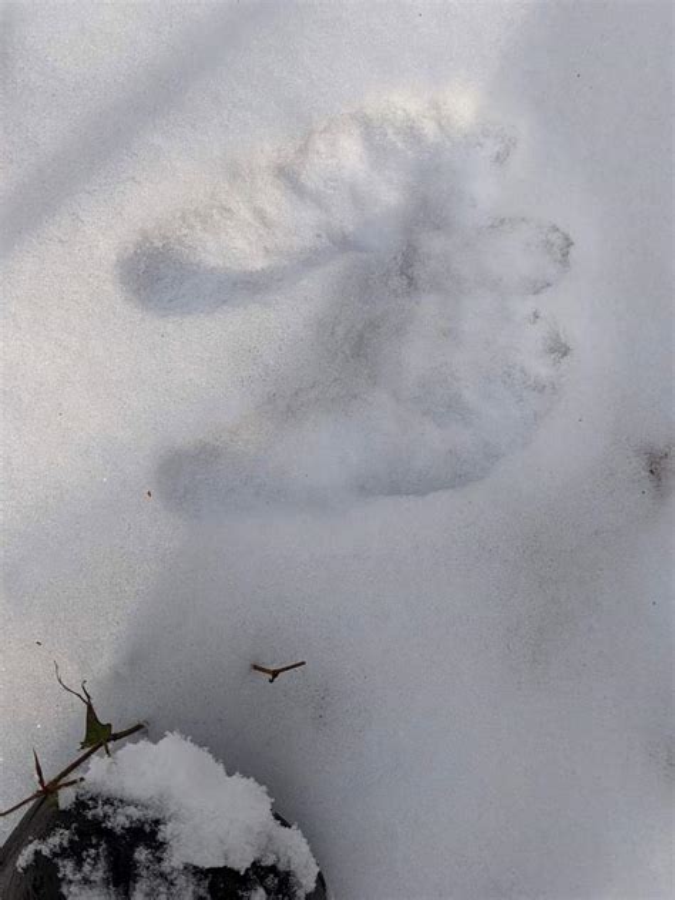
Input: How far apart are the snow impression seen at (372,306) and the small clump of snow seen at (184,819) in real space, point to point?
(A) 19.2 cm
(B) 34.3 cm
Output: (A)
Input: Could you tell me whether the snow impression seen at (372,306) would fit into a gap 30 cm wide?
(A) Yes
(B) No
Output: (A)
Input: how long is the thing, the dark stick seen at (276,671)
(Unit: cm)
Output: 1.9 cm
